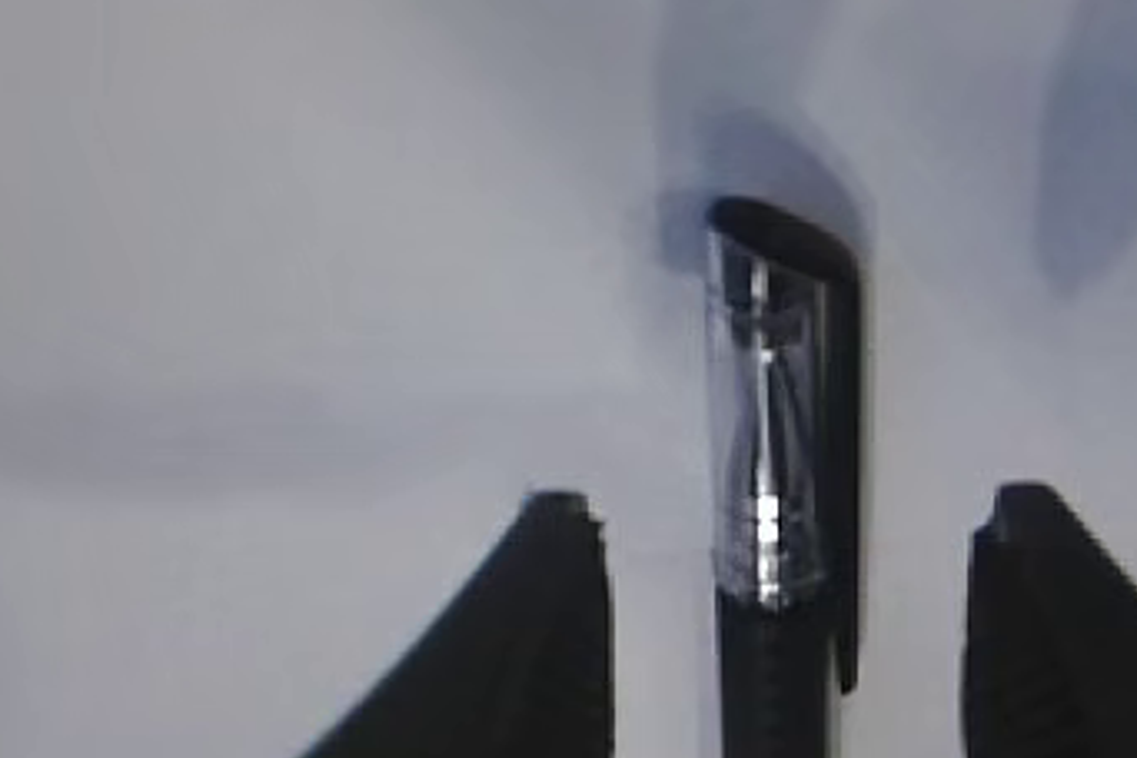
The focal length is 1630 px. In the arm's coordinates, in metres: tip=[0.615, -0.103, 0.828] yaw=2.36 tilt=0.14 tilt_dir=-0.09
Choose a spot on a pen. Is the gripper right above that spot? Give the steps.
Pen: at (786, 453)
Going straight down, the gripper lands at: (800, 379)
Gap right in the image ≈ -0.001 m
Gap up in the image ≈ -0.008 m
Image right, in the arm's axes = (cos(yaw), sin(yaw)) = (cos(2.36), sin(2.36)) = (-0.710, 0.704)
Image up, in the arm's axes = (-sin(yaw), cos(yaw)) = (-0.704, -0.710)
Move = gap right × image right + gap up × image up = -0.001 × (-0.710, 0.704) + (-0.008) × (-0.704, -0.710) = (0.006, 0.005) m
New position = tip + move = (0.615, -0.103) + (0.006, 0.005) = (0.621, -0.098) m
Distance to move = √(0.006² + 0.005²) = 0.008 m
Lined up (within 0.02 m)? 0.008 < 0.02, so yes
